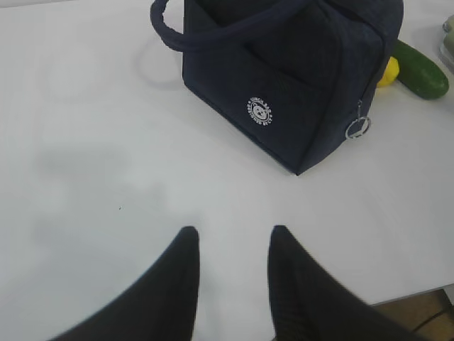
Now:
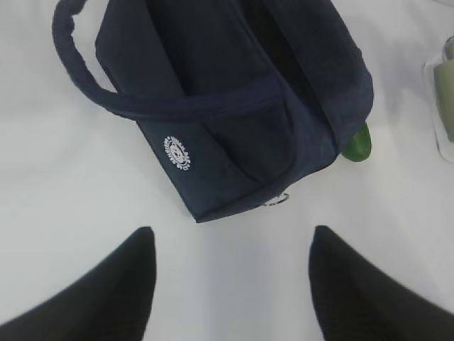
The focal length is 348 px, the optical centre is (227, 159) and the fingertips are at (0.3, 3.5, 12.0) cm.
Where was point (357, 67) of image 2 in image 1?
out of view
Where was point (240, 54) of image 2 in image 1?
out of view
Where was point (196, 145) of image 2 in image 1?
[269, 88]
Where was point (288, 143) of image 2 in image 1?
[331, 28]
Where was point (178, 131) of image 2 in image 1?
[253, 88]
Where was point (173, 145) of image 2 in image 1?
[255, 106]
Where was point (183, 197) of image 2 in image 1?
[275, 154]
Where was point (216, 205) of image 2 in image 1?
[305, 146]
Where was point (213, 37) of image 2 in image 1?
out of view
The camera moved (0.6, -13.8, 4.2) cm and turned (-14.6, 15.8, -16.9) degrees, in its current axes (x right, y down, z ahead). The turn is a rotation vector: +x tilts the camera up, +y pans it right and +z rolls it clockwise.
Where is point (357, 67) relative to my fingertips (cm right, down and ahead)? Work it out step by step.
In image 1: out of view, so can't triangulate
Depth ≈ 25.1 cm
Right of the camera = (x − centre x) × depth / focal length = (357 − 227) × 25.1 / 348 = 9.4 cm
Down from the camera = (y − centre y) × depth / focal length = (67 − 159) × 25.1 / 348 = -6.6 cm
From the fingertips = (right, down, depth) − fingertips = (9.4, -6.6, 25.1) − (0.3, 3.5, 12.0) = (9.1, -10.1, 13.1) cm
Between the fingers? no
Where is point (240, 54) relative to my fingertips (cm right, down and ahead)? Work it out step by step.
In image 1: out of view, so can't triangulate
Depth ≈ 20.8 cm
Right of the camera = (x − centre x) × depth / focal length = (240 − 227) × 20.8 / 348 = 0.8 cm
Down from the camera = (y − centre y) × depth / focal length = (54 − 159) × 20.8 / 348 = -6.3 cm
From the fingertips = (right, down, depth) − fingertips = (0.8, -6.3, 20.8) − (0.3, 3.5, 12.0) = (0.5, -9.8, 8.8) cm
Between the fingers? no
